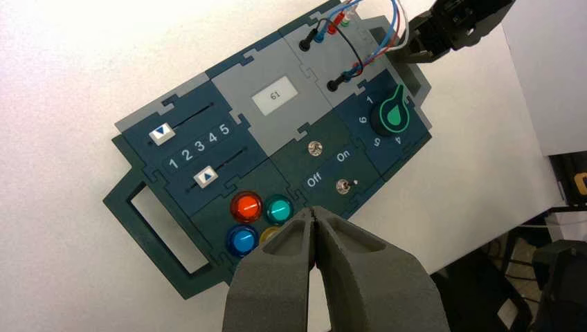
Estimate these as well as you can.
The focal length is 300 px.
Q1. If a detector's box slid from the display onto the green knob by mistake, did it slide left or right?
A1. right

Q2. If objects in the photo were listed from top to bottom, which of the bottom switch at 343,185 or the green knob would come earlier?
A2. the green knob

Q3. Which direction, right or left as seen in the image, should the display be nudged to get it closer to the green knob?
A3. right

